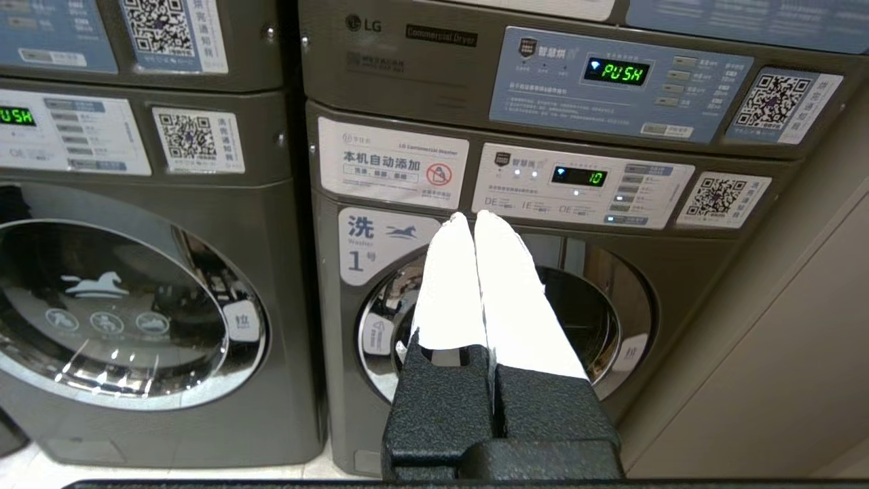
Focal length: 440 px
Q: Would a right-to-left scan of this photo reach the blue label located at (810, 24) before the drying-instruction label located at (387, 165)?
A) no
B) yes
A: B
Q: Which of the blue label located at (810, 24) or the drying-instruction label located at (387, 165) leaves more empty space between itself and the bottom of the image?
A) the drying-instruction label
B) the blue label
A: B
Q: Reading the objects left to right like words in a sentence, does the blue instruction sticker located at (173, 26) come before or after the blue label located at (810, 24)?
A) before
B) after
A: A
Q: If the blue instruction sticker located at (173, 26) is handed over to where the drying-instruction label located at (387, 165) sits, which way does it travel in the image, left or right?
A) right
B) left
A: A
